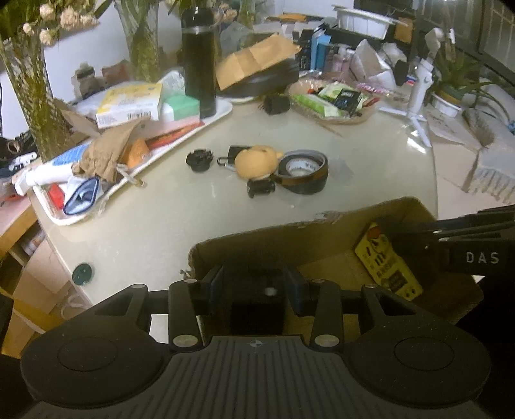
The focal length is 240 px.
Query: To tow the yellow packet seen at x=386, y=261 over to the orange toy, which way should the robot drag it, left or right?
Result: Left
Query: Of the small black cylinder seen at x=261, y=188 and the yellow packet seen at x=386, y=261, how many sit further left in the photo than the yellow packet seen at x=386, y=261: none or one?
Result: One
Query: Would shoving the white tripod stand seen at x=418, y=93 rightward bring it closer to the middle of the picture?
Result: No
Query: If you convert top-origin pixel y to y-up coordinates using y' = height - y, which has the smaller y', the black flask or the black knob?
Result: The black knob
